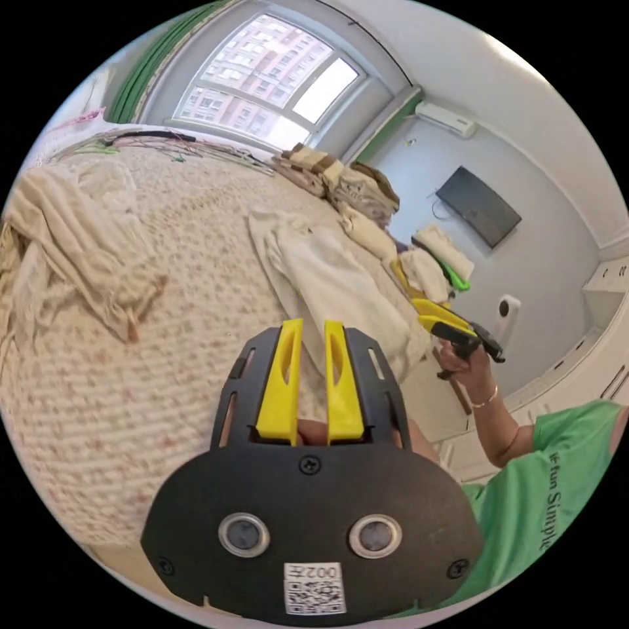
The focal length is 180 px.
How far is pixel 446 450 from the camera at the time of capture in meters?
0.884

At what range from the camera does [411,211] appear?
1919mm

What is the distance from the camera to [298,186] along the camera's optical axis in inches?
31.31

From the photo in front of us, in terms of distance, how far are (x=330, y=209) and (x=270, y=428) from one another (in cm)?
96.7

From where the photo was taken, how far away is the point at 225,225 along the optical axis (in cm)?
28.7

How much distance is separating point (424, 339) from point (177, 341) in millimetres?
591

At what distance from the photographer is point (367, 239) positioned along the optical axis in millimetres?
651

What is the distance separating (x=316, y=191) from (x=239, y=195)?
0.568 m

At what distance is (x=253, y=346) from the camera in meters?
0.095

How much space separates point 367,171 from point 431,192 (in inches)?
67.57

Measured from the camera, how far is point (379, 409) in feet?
0.219

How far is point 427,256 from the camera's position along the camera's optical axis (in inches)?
24.39

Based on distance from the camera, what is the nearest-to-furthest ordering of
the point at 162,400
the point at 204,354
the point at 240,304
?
the point at 162,400
the point at 204,354
the point at 240,304

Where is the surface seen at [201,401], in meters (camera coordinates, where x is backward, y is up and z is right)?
(-0.124, -0.066, -0.094)

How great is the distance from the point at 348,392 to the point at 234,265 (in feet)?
0.792

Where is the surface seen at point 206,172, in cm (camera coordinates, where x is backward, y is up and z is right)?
(-39.9, 45.8, -34.7)

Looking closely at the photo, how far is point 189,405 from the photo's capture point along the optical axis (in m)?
0.117

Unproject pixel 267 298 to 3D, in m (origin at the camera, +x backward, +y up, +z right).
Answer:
(-0.240, 0.029, -0.067)

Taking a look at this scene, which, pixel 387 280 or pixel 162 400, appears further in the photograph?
pixel 387 280

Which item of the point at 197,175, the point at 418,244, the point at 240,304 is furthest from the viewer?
the point at 418,244

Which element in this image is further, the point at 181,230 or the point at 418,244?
the point at 418,244

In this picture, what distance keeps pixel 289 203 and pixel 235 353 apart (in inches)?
22.74

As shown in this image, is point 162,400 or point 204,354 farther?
point 204,354
